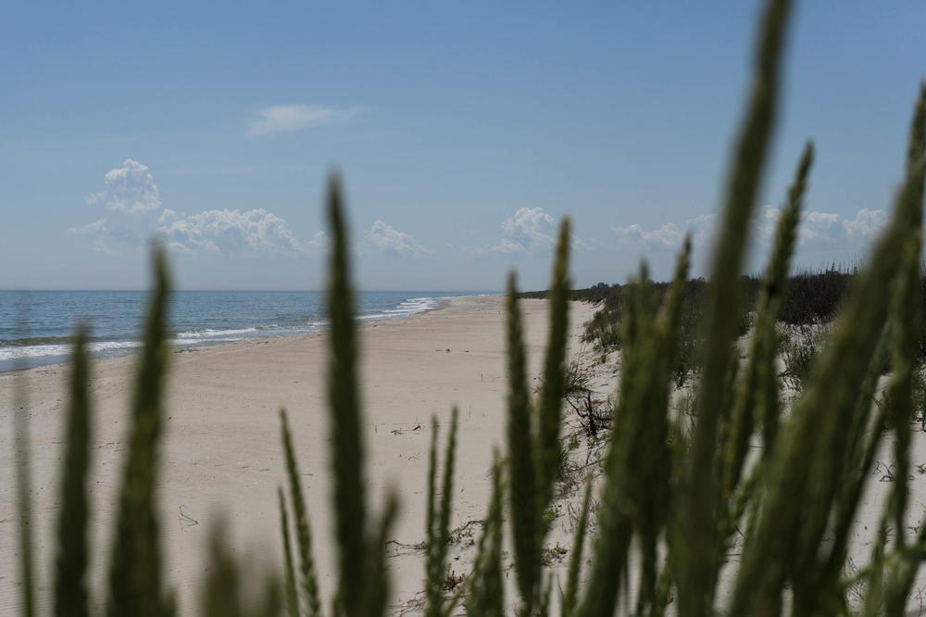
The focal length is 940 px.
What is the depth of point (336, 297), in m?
0.335
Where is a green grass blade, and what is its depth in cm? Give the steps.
Location: (346, 417)
Edge pixels: (335, 176), (354, 613)
Size in pixels = sqrt((354 - 335)**2 + (613 - 176)**2) = 437 px
Real size ~ 16.1 cm
Distance = focal length * real size / size in pixels = 940 * 16.1 / 437 = 34.6 cm
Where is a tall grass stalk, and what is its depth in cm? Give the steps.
Location: (74, 493)
Edge pixels: (68, 615), (82, 326)
Size in pixels = sqrt((82 - 68)**2 + (615 - 326)**2) = 289 px
Real size ~ 12.7 cm
Distance = focal length * real size / size in pixels = 940 * 12.7 / 289 = 41.3 cm
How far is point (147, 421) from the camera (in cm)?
36.3
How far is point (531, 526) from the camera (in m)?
0.588
